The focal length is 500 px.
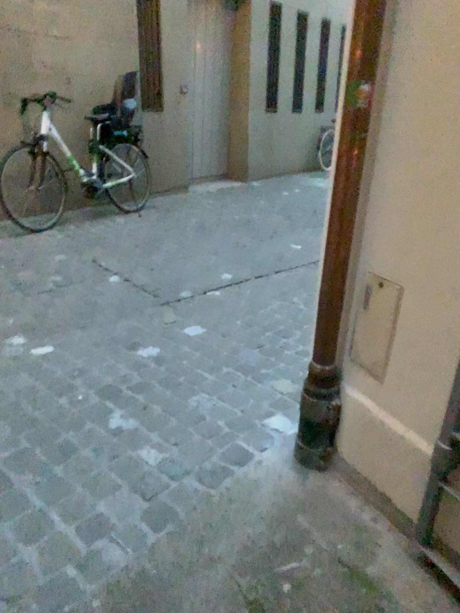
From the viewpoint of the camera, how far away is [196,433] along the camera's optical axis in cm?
180

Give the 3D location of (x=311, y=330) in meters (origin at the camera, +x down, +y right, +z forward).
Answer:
(0.16, 0.43, 2.60)

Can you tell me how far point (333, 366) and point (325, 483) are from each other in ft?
1.23

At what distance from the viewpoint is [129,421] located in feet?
6.06

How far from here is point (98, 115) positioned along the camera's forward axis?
4750mm

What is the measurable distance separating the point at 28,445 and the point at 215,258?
7.73ft

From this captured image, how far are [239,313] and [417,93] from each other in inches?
71.4

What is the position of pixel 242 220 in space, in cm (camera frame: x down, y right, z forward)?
(-79, 13, 496)

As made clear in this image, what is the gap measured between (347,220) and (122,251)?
8.70ft

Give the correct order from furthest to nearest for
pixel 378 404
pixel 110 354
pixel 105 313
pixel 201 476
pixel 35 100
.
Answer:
pixel 35 100 > pixel 105 313 > pixel 110 354 > pixel 201 476 > pixel 378 404

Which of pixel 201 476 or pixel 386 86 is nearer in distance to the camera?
pixel 386 86

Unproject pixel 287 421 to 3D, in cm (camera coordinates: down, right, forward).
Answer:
(46, 22, 189)

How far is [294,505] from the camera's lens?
151cm

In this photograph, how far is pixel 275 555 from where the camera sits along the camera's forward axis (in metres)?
1.34

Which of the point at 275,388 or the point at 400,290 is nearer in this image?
the point at 400,290

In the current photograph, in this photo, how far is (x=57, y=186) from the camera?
4645 millimetres

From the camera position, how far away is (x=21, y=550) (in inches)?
51.5

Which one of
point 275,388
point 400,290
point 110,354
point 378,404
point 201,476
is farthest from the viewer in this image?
point 110,354

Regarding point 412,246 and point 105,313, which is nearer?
point 412,246

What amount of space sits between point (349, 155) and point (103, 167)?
383 cm

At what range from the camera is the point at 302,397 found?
165 cm

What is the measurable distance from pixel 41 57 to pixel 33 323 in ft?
9.37

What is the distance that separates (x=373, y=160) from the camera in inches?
53.3
